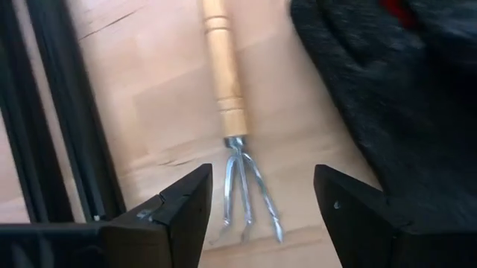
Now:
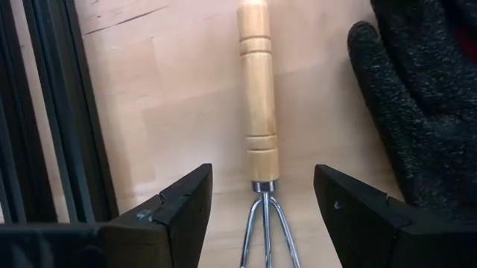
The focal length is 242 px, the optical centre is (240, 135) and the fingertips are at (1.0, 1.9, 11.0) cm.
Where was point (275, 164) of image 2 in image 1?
[243, 122]
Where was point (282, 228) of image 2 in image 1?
[256, 179]
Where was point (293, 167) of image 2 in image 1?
[261, 125]
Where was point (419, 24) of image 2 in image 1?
out of view
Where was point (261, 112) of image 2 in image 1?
[224, 78]
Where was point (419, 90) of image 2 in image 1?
[350, 42]
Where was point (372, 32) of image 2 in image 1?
[305, 1]
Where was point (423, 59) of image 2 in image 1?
[348, 16]
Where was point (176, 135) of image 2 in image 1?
[163, 113]
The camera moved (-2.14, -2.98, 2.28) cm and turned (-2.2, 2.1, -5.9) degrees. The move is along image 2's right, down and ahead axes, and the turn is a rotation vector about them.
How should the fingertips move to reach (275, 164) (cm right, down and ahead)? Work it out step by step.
Match in image 1: (243, 122)
Lens distortion: small
Without the rotation = (243, 122) rotated by (2.2, -2.1, 5.9) degrees = (236, 113)
Parallax in y = 113 - 164 = -51 px
Pixels from centre = 113 - 135 = -22 px
Depth = (focal length · move down - pixels from centre · move ahead) / parallax = (242 · (-2.98) - (-22) · 2.28) / (-51) = (-721.16 - (-50.16)) / (-51) = -671 / (-51) = 13.2 cm
Right of the camera = (x - centre x) · depth / focal length = (275 - 240) · 13.2 / 242 = 1.9 cm
Down from the camera = (y - centre y) · depth / focal length = (164 - 135) · 13.2 / 242 = 1.6 cm
Offset = (right, down, depth) - fingertips = (1.9, 1.6, 13.2) - (1.0, 1.9, 11.0) = (0.9, -0.3, 2.2) cm
Between the fingers? no
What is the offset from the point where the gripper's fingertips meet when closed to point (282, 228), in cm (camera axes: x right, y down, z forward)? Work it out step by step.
Match in image 1: (256, 179)
Lens distortion: small
Without the rotation = (256, 179) rotated by (2.2, -2.1, 5.9) degrees = (243, 170)
Parallax in y = 170 - 228 = -58 px
Pixels from centre = 170 - 135 = 35 px
Depth = (focal length · move down - pixels from centre · move ahead) / parallax = (242 · (-2.98) - 35 · 2.28) / (-58) = (-721.16 - 79.8) / (-58) = -800.96 / (-58) = 13.8 cm
Right of the camera = (x - centre x) · depth / focal length = (282 - 240) · 13.8 / 242 = 2.4 cm
Down from the camera = (y - centre y) · depth / focal length = (228 - 135) · 13.8 / 242 = 5.3 cm
Offset = (right, down, depth) - fingertips = (2.4, 5.3, 13.8) - (1.0, 1.9, 11.0) = (1.4, 3.4, 2.8) cm
Between the fingers? no
